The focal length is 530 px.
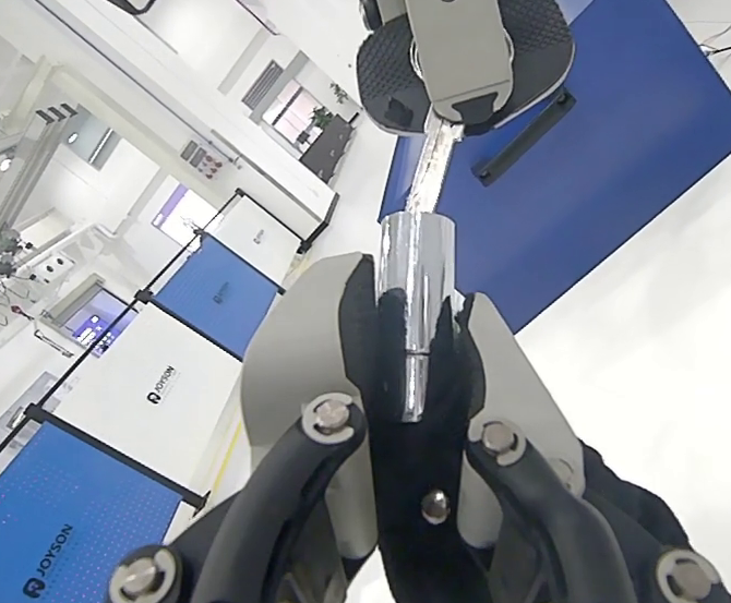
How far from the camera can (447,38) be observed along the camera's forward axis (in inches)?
4.82

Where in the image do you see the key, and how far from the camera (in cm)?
[435, 158], 13.8 cm

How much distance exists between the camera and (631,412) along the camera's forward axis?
42.4cm

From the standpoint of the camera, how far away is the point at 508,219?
0.651 meters

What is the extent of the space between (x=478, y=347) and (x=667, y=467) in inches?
13.56

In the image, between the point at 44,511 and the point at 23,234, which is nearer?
the point at 44,511

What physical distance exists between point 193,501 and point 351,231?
3.029 meters

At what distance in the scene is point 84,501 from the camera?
3.074 metres

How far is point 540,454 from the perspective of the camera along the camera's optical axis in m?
0.086

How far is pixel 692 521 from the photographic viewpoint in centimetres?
32.2

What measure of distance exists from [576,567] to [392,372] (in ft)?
0.184

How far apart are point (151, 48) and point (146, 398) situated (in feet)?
12.150

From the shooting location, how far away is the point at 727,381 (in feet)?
1.202

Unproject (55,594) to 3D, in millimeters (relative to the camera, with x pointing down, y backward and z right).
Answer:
(1459, -2651, -1546)

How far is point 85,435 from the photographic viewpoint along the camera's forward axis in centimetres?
335.0

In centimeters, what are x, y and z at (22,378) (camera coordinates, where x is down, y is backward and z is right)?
(79.4, -559.5, -351.1)

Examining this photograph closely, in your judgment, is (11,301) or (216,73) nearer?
(11,301)

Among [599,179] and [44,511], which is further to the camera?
[44,511]
